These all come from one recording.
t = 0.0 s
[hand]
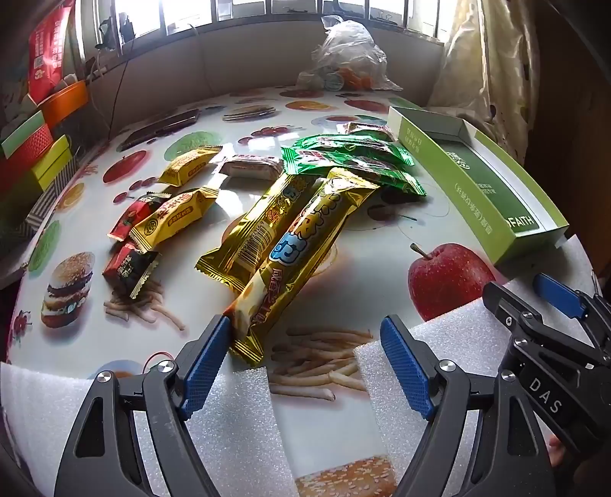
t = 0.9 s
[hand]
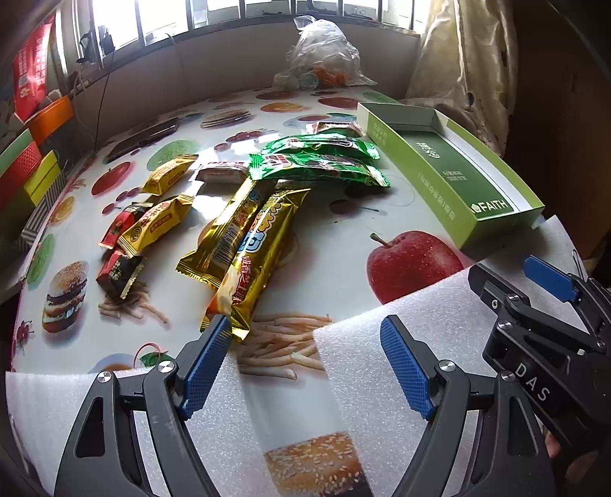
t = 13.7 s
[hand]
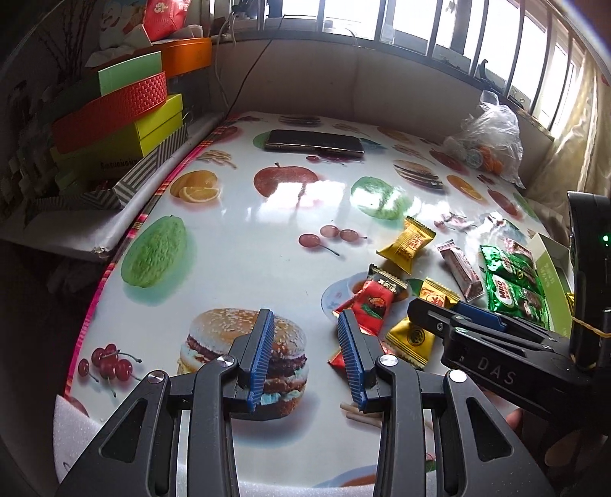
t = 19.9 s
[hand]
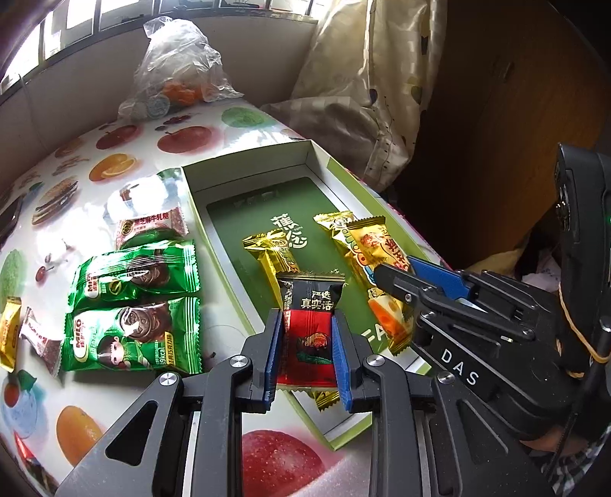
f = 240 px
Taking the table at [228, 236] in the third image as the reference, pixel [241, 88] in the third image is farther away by 21.0 centimeters.
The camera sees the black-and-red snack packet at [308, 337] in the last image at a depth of 10.8 centimeters.
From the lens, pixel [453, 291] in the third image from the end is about 13.9 centimeters away.
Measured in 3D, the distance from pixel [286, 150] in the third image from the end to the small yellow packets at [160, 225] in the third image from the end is 15.1 centimeters.
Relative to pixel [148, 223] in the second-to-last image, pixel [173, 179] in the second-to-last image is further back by 5.5 centimeters.
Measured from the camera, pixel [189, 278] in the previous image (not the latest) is 18.6 centimeters away.
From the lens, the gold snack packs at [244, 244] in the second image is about 14.5 centimeters away.
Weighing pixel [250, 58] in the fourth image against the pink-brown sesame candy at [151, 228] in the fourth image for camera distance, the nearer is the pink-brown sesame candy at [151, 228] in the fourth image.
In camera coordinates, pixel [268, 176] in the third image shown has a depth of 29.2 centimeters.
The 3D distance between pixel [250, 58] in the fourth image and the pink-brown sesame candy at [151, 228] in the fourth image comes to 54.7 centimeters.
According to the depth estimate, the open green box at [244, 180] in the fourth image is 23.2 centimeters from the camera.
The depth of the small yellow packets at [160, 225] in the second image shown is 17.4 centimeters.
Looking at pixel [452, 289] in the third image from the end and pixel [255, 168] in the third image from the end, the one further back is pixel [255, 168] in the third image from the end.
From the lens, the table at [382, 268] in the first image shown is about 14.9 centimeters away.
